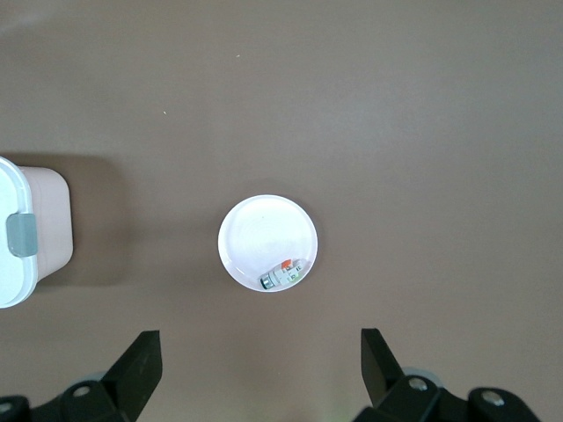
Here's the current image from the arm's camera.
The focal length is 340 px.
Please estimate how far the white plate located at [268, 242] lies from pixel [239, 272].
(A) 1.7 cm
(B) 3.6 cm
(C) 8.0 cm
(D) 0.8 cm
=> (C)
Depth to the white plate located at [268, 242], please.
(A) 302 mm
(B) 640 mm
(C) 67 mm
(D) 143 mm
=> (B)
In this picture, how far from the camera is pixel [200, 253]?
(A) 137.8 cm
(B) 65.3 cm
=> (B)
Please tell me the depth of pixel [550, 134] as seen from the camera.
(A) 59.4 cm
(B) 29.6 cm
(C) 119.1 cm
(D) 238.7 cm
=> (A)
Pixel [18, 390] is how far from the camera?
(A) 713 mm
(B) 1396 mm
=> (A)
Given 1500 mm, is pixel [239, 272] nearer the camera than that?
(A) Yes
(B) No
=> (A)
